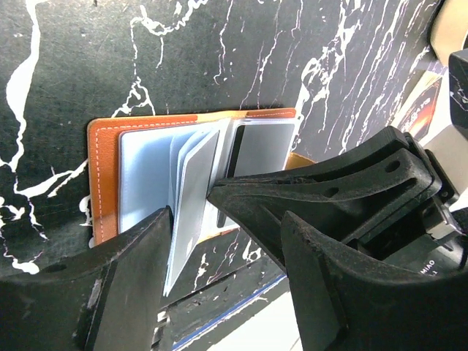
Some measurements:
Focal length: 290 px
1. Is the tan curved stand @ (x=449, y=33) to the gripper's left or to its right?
Right
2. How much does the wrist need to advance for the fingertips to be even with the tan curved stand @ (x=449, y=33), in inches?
12.1 in
